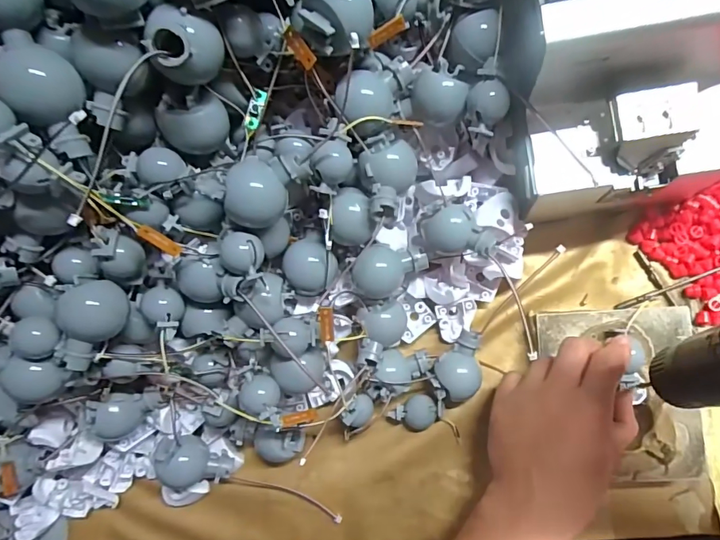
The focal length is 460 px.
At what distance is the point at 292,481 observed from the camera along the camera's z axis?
0.35 meters

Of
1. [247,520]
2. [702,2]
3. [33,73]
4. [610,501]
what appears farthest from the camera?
[247,520]

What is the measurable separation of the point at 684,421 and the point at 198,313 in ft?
1.09

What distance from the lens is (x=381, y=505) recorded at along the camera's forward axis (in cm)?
33.9

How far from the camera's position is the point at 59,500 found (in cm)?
38.5

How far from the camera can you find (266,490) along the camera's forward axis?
14.24 inches

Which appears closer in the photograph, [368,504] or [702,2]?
[702,2]

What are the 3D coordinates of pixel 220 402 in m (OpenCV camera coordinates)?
(-0.092, 0.089, 0.311)

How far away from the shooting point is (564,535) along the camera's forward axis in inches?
9.39

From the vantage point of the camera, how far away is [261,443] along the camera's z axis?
334 mm

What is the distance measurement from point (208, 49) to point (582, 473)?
302 mm

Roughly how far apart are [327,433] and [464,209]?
19.7 cm

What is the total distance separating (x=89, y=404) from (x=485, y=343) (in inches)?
11.06

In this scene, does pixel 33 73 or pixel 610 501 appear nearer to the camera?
pixel 33 73

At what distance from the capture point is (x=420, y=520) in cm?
33.6

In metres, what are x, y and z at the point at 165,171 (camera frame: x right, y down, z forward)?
(-0.108, -0.055, 0.272)

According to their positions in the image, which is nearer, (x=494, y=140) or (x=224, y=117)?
(x=224, y=117)

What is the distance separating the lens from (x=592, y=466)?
0.784 ft

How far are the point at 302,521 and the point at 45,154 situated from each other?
0.959ft

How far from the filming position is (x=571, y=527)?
0.782 ft

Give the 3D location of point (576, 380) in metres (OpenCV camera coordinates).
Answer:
(0.125, 0.064, 0.252)

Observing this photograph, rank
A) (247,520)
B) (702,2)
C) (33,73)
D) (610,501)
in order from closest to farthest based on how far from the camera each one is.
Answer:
(702,2) < (33,73) < (610,501) < (247,520)

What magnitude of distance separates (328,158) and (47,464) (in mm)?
307
